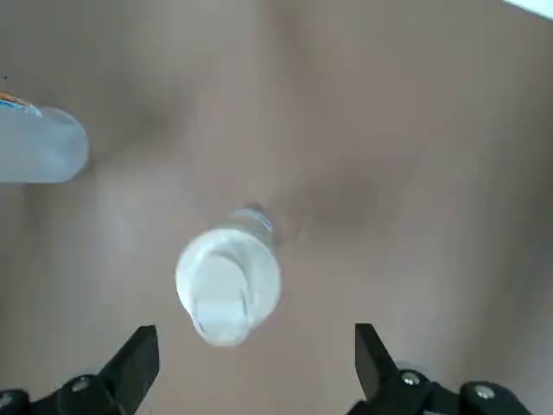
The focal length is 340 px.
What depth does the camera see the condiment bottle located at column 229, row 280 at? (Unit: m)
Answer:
The condiment bottle located at column 229, row 280 sits about 0.218m away.
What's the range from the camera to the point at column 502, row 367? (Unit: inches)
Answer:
About 17.2in from the camera.
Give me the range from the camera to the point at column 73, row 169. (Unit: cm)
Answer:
Maybe 39.5cm.
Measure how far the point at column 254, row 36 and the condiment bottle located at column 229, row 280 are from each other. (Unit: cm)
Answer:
They're about 30.8cm apart.
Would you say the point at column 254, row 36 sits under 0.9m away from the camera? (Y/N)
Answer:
Y.
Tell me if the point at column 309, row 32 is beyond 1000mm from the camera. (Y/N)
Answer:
N.
